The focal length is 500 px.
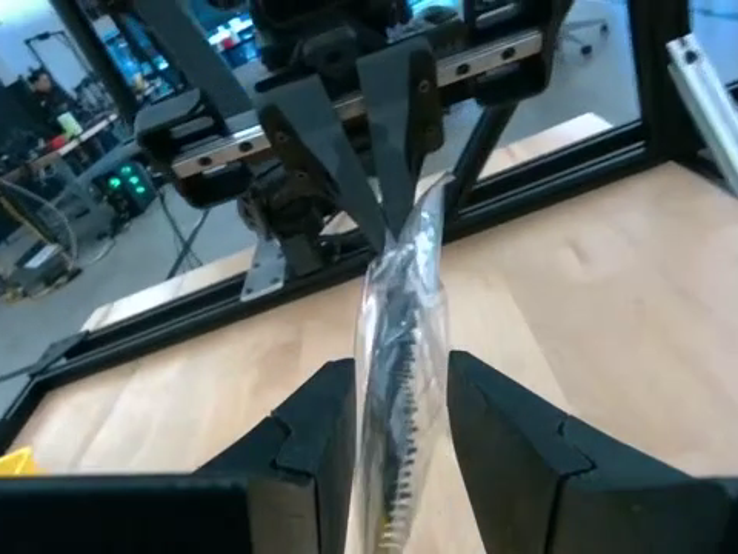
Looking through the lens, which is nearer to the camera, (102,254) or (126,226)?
(102,254)

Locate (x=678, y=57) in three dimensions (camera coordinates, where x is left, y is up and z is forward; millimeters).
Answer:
(-246, 174, 403)

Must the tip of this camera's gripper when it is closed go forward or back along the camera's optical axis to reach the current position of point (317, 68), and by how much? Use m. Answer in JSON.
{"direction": "forward", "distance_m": 0.095}

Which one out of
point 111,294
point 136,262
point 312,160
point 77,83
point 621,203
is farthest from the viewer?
point 77,83

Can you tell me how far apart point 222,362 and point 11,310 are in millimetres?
4197

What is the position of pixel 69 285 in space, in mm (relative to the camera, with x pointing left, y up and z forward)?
(2269, -64, 3668)

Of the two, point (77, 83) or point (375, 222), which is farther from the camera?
point (77, 83)

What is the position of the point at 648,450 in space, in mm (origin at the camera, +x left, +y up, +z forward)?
(-144, -89, 259)

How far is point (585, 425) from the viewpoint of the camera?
0.237ft

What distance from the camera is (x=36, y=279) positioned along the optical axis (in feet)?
12.618

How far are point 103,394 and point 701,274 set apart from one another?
1.811 ft

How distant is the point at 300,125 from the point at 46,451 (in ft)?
1.517

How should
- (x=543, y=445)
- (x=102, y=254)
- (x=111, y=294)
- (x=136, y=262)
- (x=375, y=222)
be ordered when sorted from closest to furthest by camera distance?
(x=543, y=445)
(x=375, y=222)
(x=111, y=294)
(x=136, y=262)
(x=102, y=254)

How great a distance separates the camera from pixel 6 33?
397.5 centimetres

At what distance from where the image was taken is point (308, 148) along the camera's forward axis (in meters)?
0.195

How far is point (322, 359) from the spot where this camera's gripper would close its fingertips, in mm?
325

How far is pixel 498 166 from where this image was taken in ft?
1.890

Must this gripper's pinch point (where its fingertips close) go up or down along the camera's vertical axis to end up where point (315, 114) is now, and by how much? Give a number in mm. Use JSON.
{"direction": "up", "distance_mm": 84}

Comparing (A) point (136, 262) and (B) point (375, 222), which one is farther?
(A) point (136, 262)

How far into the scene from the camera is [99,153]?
4.410 metres

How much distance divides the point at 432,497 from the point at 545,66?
0.231 meters

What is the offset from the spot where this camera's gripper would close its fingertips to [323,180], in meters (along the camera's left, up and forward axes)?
(0.024, 0.058, 0.089)

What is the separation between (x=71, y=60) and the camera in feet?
14.100

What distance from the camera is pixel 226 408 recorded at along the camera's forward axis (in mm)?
421

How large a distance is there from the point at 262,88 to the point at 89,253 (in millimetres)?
4547

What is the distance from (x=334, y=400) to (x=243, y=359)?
1.359ft

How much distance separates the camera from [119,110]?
0.978m
